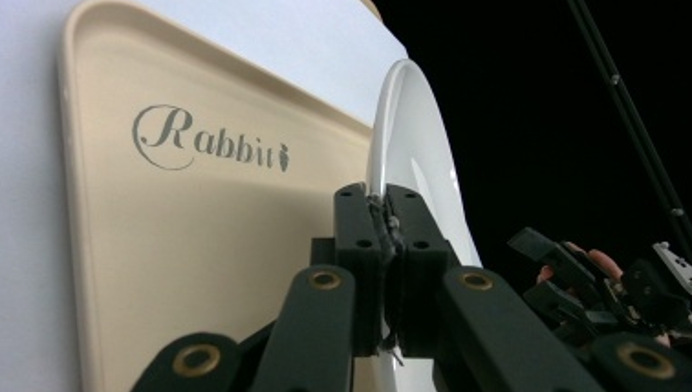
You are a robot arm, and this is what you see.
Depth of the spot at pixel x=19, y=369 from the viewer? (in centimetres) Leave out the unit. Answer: 10.5
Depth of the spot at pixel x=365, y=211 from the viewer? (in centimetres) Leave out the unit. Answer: 11.1
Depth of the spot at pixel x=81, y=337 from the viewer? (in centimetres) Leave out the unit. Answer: 11.5
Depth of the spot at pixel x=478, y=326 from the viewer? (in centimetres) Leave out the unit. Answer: 6.1
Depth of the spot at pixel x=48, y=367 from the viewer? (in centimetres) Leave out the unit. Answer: 11.0
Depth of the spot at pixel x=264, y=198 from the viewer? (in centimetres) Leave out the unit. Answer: 21.6
